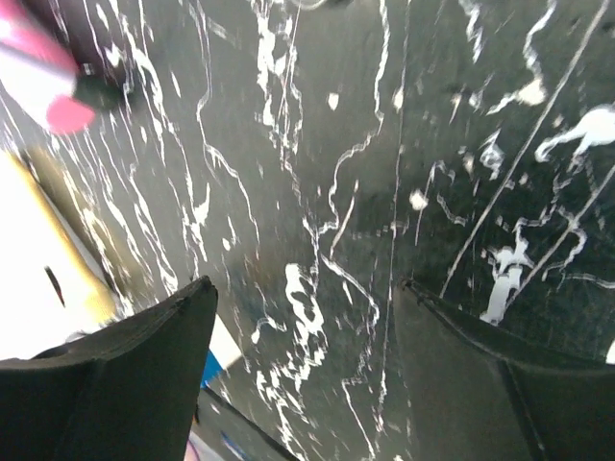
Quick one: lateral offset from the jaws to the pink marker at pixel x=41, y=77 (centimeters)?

About 14.9 centimeters to the left.

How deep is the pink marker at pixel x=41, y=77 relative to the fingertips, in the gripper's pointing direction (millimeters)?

Around 122 millimeters forward.

